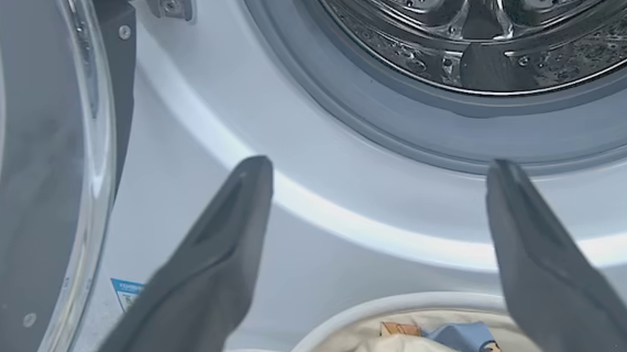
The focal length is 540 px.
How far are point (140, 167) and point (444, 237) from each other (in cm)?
23.9

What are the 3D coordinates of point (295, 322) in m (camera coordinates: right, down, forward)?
(-0.014, 0.134, 0.520)

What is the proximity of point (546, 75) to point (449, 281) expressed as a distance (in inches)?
7.15

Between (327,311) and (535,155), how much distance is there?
0.237m

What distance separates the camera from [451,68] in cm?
40.6

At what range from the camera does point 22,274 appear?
0.279m

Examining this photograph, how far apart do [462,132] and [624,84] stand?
4.63 inches

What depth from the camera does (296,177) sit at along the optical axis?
16.66 inches

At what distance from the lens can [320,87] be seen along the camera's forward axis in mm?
364

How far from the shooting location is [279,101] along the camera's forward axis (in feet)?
1.242

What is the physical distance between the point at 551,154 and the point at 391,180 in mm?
119

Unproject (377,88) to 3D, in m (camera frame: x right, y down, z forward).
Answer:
(0.048, -0.064, 0.393)

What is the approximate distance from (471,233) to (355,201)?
0.314 ft

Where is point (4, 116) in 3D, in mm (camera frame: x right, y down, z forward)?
(-124, -25, 237)

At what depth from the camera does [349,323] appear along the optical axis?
1.396 ft

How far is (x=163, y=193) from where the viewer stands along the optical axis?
0.440 metres

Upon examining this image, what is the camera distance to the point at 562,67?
0.375 metres

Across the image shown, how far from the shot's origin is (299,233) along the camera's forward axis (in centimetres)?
43.6
